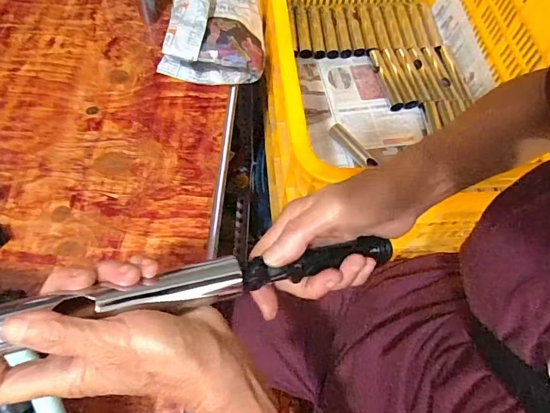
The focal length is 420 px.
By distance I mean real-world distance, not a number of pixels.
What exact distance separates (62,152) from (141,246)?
15.5 centimetres

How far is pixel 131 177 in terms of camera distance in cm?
45.0

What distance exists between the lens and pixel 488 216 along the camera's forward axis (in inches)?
11.48

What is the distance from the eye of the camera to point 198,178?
0.46 m

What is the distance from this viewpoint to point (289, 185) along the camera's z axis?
1.624 ft

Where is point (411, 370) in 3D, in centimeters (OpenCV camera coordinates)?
(10.1, 12.0, 34.0)

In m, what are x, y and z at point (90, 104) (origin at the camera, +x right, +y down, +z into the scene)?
(-0.230, -0.127, 0.489)

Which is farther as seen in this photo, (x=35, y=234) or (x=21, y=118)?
(x=21, y=118)

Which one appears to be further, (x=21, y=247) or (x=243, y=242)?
(x=243, y=242)

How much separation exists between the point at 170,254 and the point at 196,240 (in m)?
0.03

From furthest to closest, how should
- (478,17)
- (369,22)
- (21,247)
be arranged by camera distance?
1. (369,22)
2. (478,17)
3. (21,247)

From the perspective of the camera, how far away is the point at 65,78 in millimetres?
506

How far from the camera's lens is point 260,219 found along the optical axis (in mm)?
1071

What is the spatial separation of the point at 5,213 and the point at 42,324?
0.28m

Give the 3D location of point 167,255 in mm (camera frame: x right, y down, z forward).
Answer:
(-107, 47, 413)

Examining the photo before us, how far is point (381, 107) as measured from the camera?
78.5 cm

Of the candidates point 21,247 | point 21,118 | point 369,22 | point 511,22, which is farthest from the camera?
point 369,22

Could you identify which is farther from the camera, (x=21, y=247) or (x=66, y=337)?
(x=21, y=247)

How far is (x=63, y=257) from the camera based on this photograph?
1.335 ft

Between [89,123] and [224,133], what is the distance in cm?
16.4

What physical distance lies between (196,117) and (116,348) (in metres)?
0.33

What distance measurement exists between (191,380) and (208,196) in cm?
24.7

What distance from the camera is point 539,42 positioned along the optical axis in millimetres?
625
